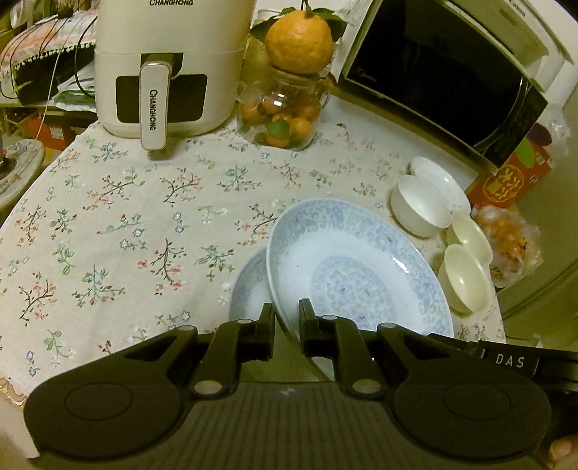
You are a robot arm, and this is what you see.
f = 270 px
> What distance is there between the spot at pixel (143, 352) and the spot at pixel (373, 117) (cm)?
58.7 cm
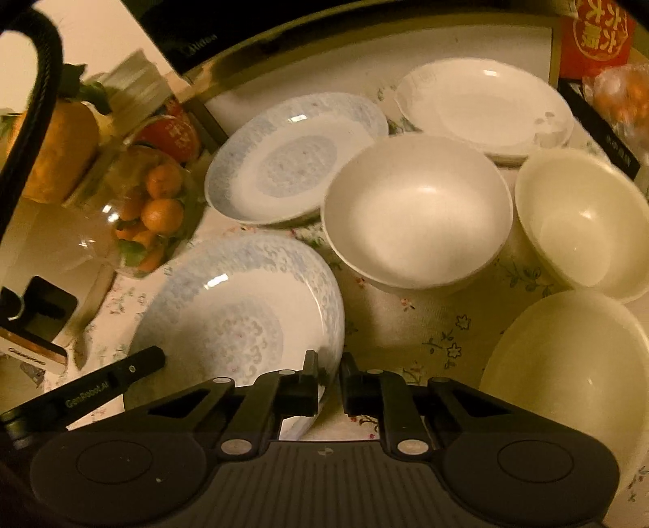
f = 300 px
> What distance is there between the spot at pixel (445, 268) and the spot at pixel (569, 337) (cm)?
9.1 cm
